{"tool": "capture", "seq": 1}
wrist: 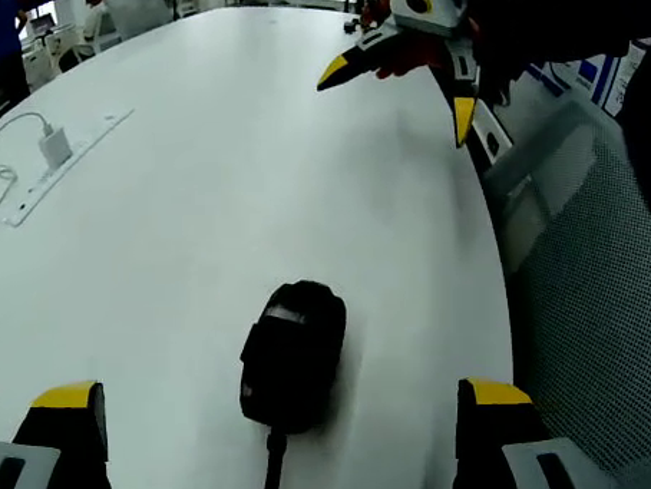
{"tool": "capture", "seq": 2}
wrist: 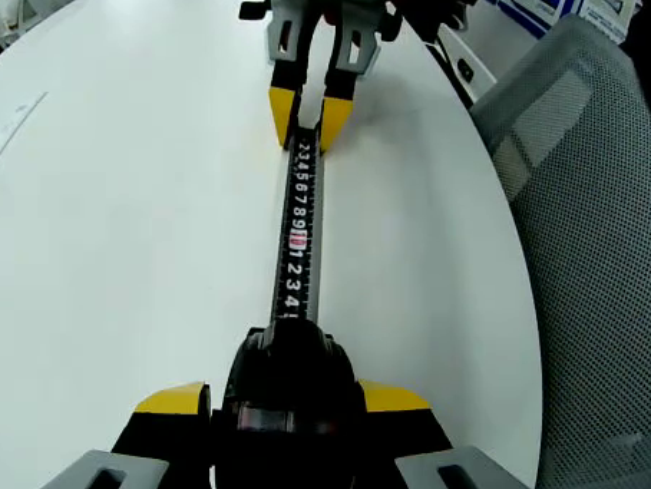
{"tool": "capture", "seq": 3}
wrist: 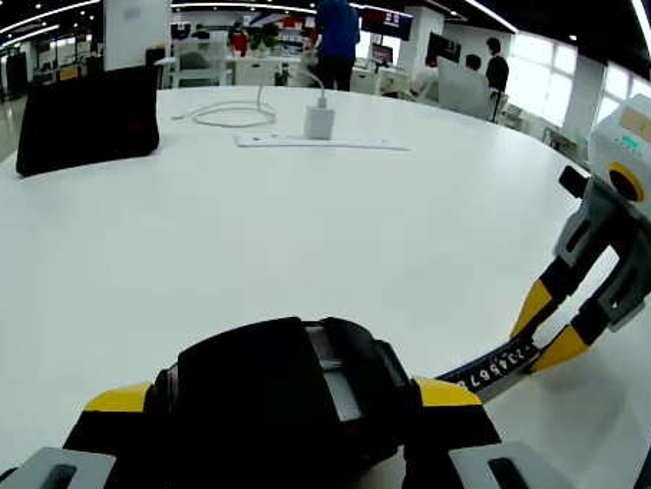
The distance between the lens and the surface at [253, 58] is 271.0 centimetres.
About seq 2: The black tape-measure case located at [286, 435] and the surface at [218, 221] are 15.9 centimetres apart.
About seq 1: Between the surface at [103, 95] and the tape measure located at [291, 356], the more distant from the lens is the surface at [103, 95].
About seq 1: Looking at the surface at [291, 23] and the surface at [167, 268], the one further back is the surface at [291, 23].
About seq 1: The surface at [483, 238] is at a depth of 31.2 centimetres.
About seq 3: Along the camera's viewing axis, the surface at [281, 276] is 21.2 centimetres out.
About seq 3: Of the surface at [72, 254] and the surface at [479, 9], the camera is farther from the surface at [479, 9].
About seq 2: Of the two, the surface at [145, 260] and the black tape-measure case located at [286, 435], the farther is the surface at [145, 260].
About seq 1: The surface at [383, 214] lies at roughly 31.6 centimetres from the camera.
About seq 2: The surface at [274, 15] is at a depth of 18.2 centimetres.
